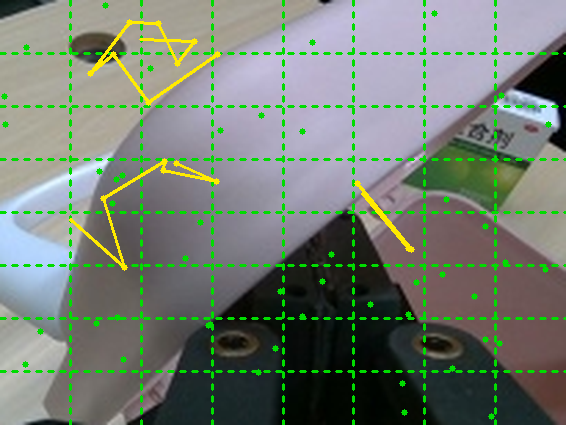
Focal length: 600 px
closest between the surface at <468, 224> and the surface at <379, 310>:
The surface at <379, 310>
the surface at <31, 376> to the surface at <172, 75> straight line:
29.7 cm
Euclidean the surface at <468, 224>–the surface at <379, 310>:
23.1 cm
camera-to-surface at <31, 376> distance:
32.5 cm
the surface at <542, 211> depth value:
49.6 cm
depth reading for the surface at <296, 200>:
7.7 cm
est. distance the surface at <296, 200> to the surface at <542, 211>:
46.8 cm
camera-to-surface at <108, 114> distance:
47.8 cm
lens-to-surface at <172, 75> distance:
52.8 cm
